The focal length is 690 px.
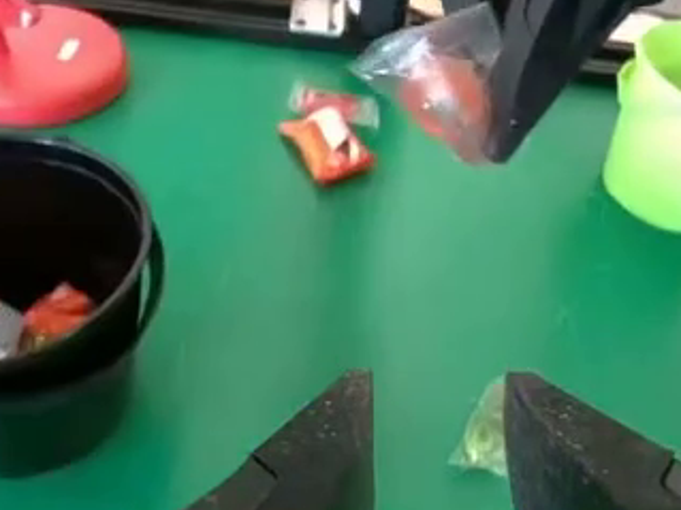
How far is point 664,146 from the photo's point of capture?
496mm

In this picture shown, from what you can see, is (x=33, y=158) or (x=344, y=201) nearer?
(x=33, y=158)

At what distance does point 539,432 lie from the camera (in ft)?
0.278

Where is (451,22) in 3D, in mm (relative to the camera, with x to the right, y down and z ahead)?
(33, -69, 205)

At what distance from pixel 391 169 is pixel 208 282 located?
185 millimetres

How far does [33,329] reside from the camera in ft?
1.231

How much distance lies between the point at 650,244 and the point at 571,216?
6.4 cm

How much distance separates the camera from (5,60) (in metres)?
0.549

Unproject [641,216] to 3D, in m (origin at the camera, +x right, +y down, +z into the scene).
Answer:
(0.244, -0.031, 0.546)

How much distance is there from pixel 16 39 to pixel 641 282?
0.521 meters

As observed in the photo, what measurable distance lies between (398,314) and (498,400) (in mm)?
86

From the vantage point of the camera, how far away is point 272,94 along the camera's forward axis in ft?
1.999

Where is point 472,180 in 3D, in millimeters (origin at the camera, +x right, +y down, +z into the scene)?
(107, -60, 556)

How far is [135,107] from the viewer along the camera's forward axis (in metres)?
0.574

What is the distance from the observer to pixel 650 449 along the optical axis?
0.246 ft

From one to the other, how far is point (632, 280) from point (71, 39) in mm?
483

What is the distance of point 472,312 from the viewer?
0.457 m

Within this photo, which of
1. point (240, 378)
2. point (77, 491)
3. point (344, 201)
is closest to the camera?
point (77, 491)

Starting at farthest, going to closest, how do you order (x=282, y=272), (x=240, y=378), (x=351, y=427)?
1. (x=282, y=272)
2. (x=240, y=378)
3. (x=351, y=427)

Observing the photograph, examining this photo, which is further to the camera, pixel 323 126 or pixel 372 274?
pixel 323 126

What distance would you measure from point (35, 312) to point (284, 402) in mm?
145

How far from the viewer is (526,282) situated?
0.481 meters

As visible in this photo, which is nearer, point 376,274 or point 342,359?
point 342,359
